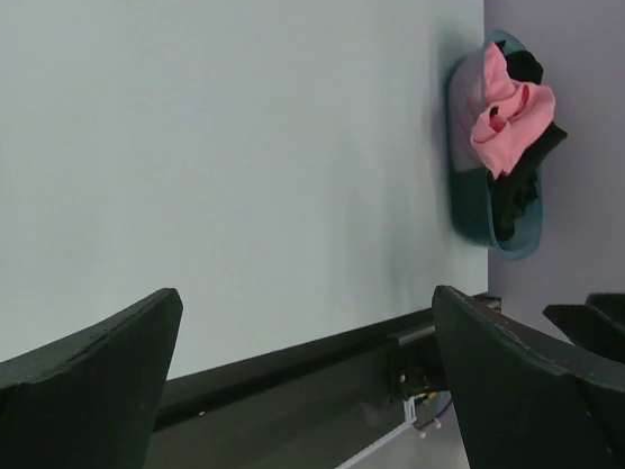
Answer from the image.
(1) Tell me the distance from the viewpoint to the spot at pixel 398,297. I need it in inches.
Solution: 23.7 inches
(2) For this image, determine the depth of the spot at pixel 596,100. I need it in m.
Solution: 0.760 meters
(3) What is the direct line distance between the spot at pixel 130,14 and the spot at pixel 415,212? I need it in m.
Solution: 0.439 meters
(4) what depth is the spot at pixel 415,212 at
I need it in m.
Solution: 0.635 meters
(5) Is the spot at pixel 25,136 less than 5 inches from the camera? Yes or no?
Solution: no
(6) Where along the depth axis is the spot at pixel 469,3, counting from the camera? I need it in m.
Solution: 0.779 meters
